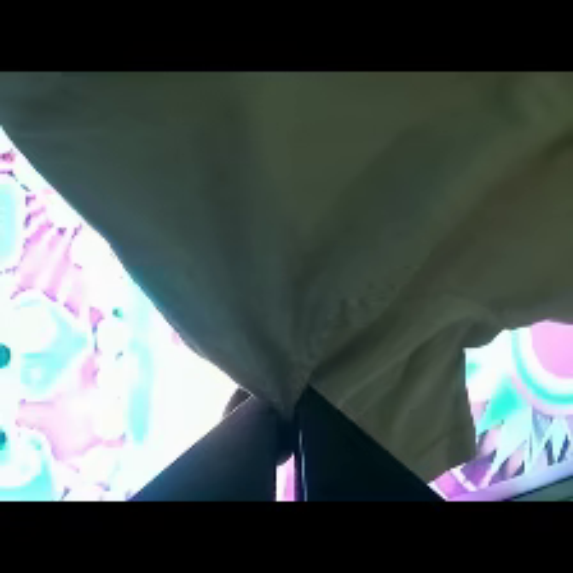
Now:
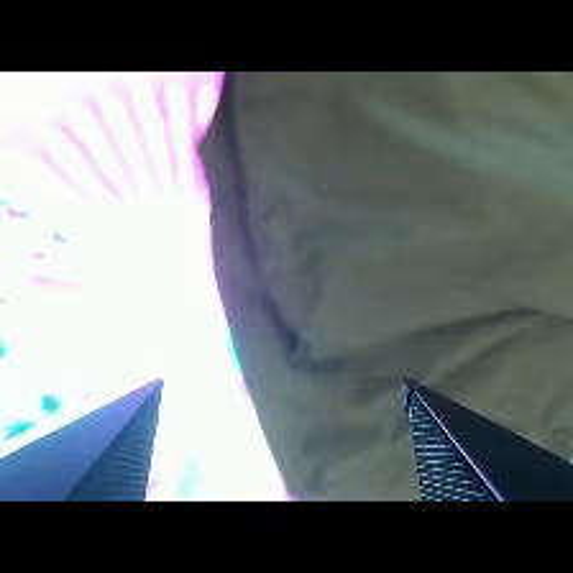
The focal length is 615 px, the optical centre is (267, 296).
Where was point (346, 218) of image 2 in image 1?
out of view
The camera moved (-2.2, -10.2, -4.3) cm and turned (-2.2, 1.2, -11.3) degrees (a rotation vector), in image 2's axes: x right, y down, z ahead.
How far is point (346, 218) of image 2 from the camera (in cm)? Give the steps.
In image 1: out of view, so can't triangulate
Estimated depth: about 29.6 cm
